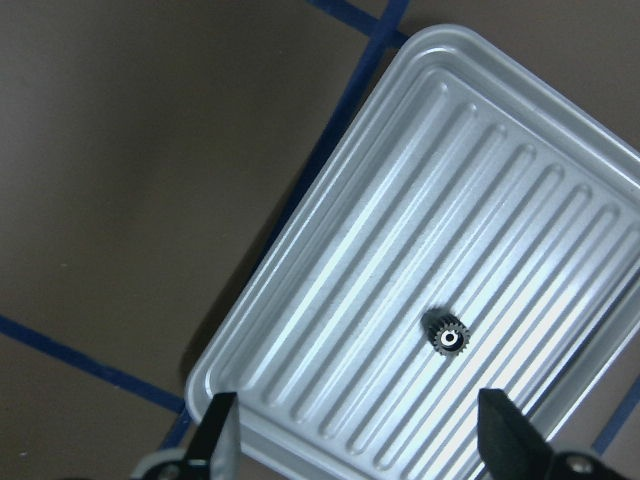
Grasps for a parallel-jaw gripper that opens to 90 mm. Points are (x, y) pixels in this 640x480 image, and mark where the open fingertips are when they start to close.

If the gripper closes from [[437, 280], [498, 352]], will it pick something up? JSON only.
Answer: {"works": false, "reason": "slips"}

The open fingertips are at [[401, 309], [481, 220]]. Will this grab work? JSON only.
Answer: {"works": false, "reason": "misses"}

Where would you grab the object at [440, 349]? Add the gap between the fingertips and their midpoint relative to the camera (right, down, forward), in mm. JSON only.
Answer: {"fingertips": [[416, 356], [478, 311]], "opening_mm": 44, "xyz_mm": [72, 55, 269]}

